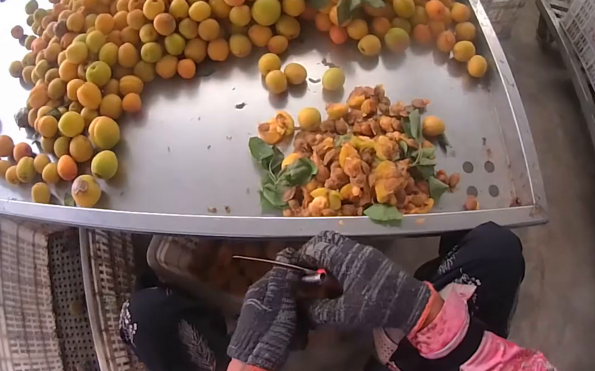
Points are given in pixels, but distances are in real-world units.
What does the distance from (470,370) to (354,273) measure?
0.165m

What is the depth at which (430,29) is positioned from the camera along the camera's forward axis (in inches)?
21.56

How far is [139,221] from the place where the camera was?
16.80 inches

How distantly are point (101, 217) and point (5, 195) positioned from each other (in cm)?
29.1

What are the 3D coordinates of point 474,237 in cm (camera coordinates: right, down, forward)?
(22.3, 7.0, 39.4)

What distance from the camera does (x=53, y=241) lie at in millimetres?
825

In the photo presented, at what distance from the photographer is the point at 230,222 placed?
415 millimetres

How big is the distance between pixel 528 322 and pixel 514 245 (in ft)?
2.012

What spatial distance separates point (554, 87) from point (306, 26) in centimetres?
89.3

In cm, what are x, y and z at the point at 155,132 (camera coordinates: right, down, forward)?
(-23.0, -8.4, 52.5)

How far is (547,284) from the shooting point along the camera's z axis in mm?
754

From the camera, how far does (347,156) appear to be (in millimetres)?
446

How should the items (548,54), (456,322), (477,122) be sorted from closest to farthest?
(456,322), (477,122), (548,54)

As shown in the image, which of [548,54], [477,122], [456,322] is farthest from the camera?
[548,54]

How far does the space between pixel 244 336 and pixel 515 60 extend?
1.165 meters

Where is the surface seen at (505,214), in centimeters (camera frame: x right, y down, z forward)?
(27.5, 4.5, 39.8)

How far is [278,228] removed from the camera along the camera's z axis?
413mm

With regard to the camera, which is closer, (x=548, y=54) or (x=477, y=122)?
(x=477, y=122)

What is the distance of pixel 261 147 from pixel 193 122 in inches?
5.07

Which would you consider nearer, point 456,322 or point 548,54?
point 456,322

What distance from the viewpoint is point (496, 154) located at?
49.3 centimetres

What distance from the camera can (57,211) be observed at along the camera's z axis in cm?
42.2
